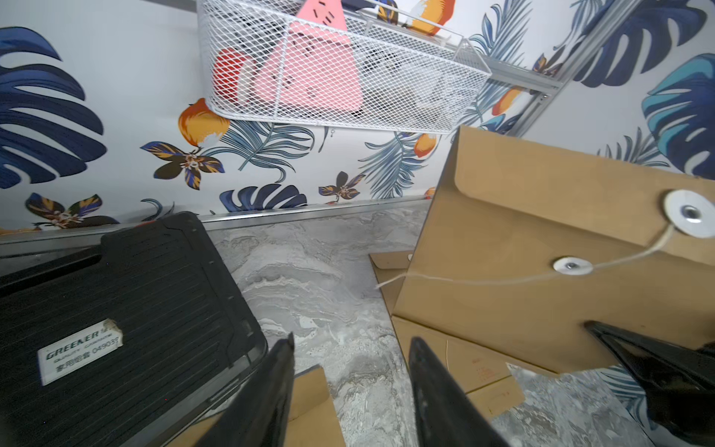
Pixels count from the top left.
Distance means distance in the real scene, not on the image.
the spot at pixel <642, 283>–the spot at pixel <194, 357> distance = 45.6 centimeters.
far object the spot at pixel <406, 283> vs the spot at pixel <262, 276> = The spot at pixel <262, 276>.
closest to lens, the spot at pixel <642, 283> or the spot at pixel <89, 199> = The spot at pixel <642, 283>.
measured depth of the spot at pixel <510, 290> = 26.7 centimeters.
